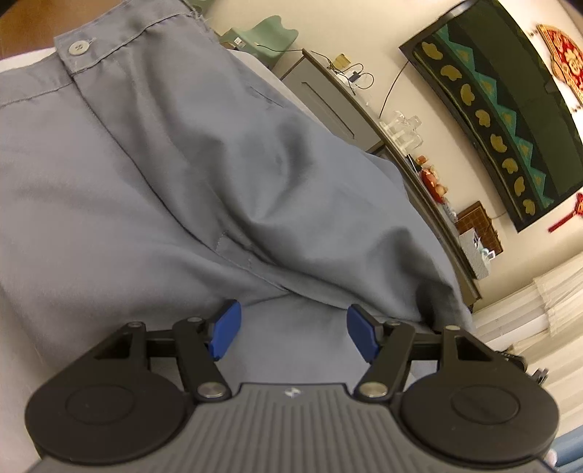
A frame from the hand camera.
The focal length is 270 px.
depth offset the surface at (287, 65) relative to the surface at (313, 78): 1.0 ft
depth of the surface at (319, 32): 4.5 ft
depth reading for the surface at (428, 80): 4.0 ft
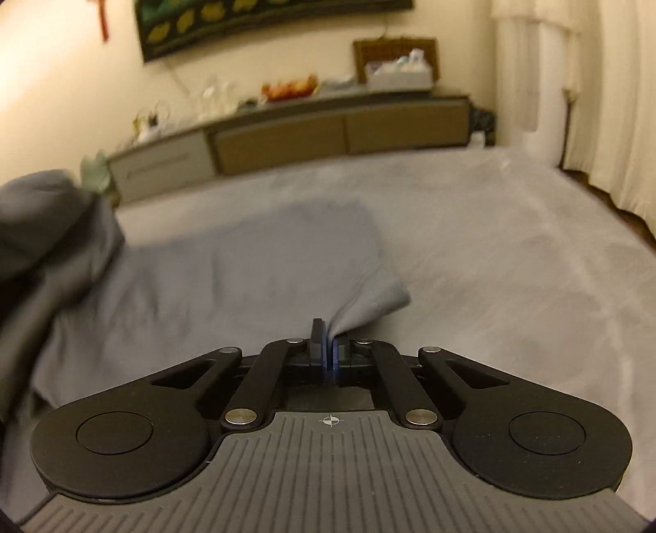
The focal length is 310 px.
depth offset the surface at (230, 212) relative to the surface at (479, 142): -3.5 ft
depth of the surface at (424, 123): 4.0 ft
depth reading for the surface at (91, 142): 4.5 ft
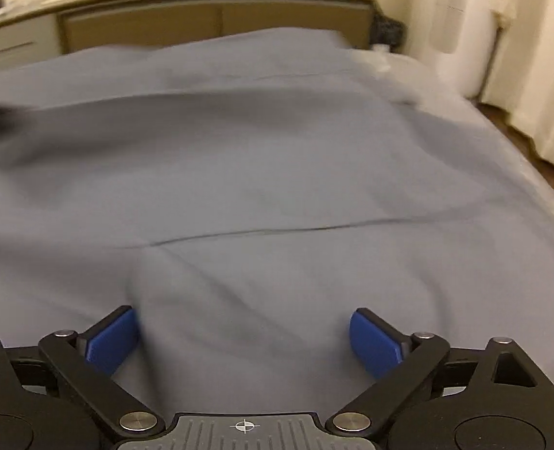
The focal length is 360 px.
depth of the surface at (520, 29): 4.0 ft
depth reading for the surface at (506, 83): 4.7 ft
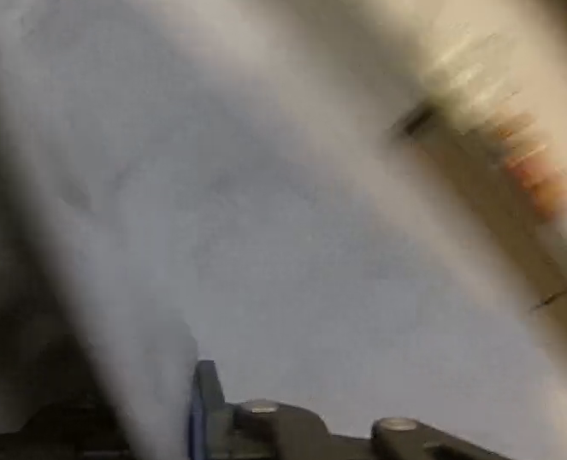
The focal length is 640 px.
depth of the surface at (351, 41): 5.1 ft
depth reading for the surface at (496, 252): 5.3 ft
